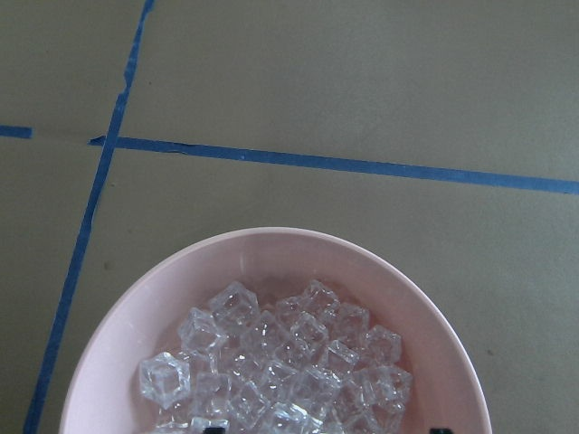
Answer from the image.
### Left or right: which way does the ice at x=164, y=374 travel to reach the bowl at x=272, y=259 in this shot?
right

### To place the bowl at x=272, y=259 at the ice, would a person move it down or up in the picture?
down

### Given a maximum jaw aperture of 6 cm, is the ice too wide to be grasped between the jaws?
no

